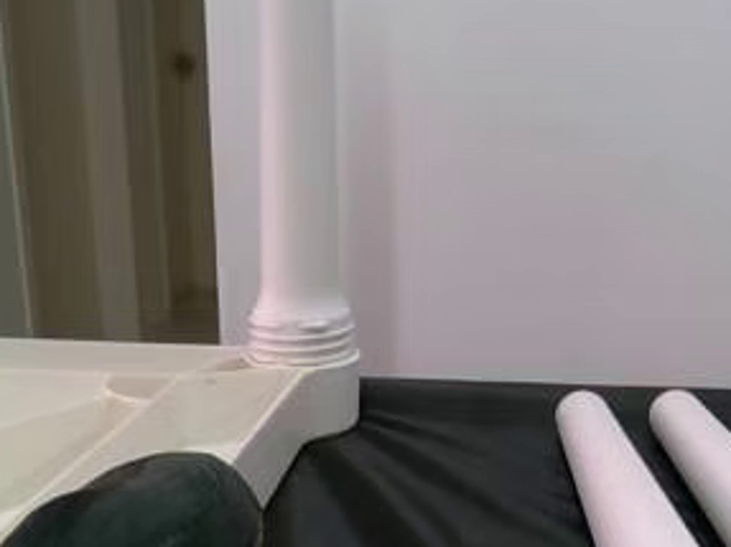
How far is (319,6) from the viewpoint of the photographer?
18.92 inches

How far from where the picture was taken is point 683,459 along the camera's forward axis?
0.448m

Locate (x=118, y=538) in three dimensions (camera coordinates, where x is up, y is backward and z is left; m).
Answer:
(-0.019, -0.075, 0.018)

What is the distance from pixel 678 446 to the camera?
0.462m

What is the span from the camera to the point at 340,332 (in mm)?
502

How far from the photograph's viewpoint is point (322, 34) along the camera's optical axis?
0.483m

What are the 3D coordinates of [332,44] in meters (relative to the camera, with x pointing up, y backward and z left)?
(0.103, -0.488, 0.014)

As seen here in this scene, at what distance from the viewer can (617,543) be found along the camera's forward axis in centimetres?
34.3

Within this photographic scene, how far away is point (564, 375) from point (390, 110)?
211 millimetres

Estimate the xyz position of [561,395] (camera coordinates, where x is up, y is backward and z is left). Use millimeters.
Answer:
(-77, -639, -123)

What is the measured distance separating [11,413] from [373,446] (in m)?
0.177

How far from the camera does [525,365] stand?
69.7 centimetres

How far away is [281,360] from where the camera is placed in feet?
1.616

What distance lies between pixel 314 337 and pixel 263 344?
0.024 metres

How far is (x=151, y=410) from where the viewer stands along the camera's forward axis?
0.458 meters
